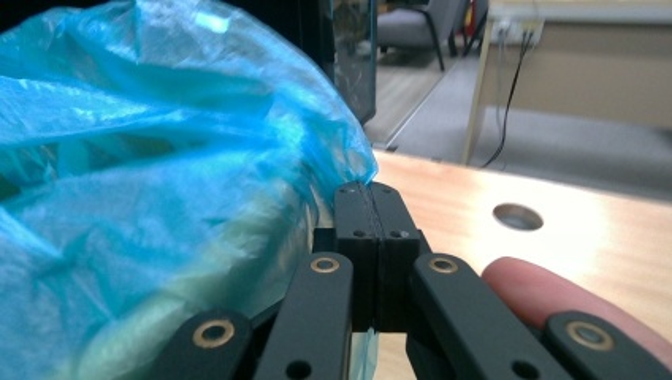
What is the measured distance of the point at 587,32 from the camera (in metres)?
1.19

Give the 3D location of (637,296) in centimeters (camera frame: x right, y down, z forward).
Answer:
(24.5, 8.7, 27.7)

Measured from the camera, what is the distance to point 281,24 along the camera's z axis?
49.93 inches

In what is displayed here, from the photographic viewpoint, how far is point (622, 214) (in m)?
0.36

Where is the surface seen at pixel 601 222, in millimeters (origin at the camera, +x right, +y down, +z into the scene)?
(274, 34, 352)

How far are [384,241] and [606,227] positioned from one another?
1.232ft

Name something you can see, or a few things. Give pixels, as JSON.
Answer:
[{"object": "bag", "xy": [157, 182]}]

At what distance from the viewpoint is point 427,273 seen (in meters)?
0.07

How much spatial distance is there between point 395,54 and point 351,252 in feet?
12.58

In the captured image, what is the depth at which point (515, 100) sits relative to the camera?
139.4 cm

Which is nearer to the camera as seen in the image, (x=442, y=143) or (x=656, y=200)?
(x=656, y=200)

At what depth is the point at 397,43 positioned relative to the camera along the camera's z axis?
119.56 inches

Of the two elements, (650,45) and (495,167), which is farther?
(495,167)

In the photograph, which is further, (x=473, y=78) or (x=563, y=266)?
(x=473, y=78)

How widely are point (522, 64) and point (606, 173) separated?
0.74 m

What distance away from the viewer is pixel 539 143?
1.87m

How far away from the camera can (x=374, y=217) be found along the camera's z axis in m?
0.09

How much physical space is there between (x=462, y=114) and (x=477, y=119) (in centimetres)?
71.8
